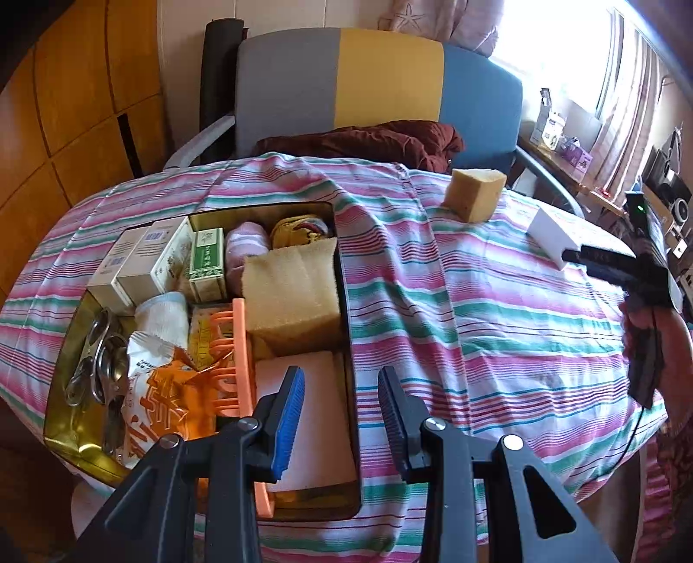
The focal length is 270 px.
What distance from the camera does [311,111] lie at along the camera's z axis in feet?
2.511

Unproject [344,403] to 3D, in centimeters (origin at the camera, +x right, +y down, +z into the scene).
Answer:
(0.2, 6.8, 17.3)

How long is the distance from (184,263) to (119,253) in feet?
0.274

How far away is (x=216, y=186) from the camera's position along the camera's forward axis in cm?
36.8

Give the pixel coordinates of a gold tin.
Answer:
(66, 437)

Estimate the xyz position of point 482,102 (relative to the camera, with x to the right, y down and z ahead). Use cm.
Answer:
(53.8, -76.0, 68.5)

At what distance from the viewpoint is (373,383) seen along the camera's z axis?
205 millimetres

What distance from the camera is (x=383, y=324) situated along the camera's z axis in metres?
0.229

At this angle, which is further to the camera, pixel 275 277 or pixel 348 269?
pixel 348 269

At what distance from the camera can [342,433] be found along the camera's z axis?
0.526 feet

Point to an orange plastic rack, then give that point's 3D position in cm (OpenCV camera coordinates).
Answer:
[239,345], at (-6.0, 2.5, 14.9)

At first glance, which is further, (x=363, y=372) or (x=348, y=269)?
(x=348, y=269)

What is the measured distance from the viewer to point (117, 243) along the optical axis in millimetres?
230

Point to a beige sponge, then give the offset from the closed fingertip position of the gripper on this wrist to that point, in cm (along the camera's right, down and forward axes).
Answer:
[295, 290], offset (-3.2, -4.3, 5.6)

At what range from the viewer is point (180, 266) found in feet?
0.800

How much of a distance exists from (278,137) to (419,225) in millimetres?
760

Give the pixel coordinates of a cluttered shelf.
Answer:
(576, 151)

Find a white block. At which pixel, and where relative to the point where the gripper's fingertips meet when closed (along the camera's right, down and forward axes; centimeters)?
(554, 234), offset (34.7, -14.7, 18.7)

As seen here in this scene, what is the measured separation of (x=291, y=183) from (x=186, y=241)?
0.189 metres

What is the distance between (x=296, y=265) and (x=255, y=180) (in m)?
0.278

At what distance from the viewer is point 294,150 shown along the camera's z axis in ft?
2.299

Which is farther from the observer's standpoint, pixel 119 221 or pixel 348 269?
pixel 119 221

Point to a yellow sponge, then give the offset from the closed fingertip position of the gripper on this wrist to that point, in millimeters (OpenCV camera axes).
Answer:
(474,195), offset (187, -185, 184)
